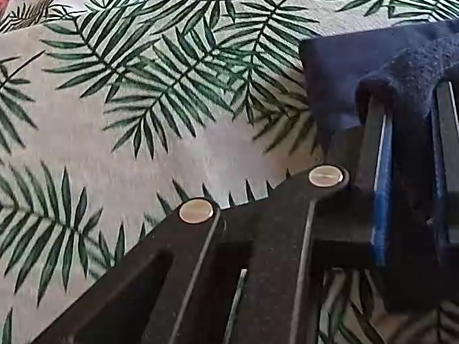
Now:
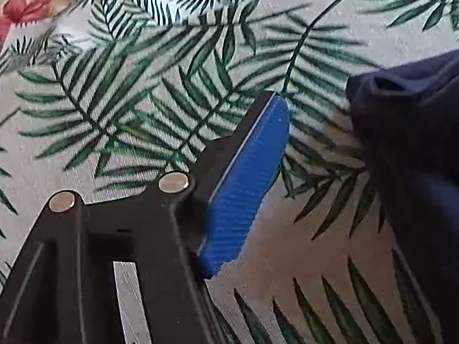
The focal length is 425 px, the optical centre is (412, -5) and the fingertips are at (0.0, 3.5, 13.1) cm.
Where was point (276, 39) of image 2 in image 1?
[251, 13]
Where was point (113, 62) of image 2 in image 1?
[124, 20]
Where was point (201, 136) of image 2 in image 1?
[189, 77]
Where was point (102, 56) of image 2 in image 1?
[115, 15]
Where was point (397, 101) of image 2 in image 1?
[330, 56]
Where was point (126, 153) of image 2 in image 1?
[131, 86]
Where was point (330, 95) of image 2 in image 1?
[287, 56]
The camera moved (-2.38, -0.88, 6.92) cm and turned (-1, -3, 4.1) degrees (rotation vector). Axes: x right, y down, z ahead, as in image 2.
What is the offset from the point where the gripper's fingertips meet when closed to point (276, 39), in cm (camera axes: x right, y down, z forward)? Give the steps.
Same point in image 1: (251, 13)
Lens distortion: small
With the camera's turn undone = (251, 13) rotated by (1, 3, -4.1) degrees = (277, 16)
Shift in y = 16 − 39 = -23 px
Pixels from centre = 16 − (-5) = 21 px
Depth = (focal length × move down − pixels from centre × move ahead) / shift = (425 × (-0.88) − 21 × 6.92) / (-23) = (-374 − 145.32) / (-23) = -519.32 / (-23) = 22.6 cm
Right of the camera ≈ -7.5 cm
Down from the camera ≈ 2.4 cm
From the fingertips = (right, down, depth) − fingertips = (-7.5, 2.4, 22.6) − (0.0, 3.5, 13.1) = (-7.5, -1.1, 9.5) cm
If I closed now, would that point be between the fingertips? no
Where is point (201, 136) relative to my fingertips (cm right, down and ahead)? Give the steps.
Same point in image 1: (189, 77)
Lens distortion: too large to triangulate
Depth by eye ≈ 16.5 cm
Right of the camera ≈ -9.4 cm
Down from the camera ≈ 6.2 cm
From the fingertips = (right, down, depth) − fingertips = (-9.4, 6.2, 16.5) − (0.0, 3.5, 13.1) = (-9.4, 2.7, 3.4) cm
If I closed now, would that point be between the fingertips? no
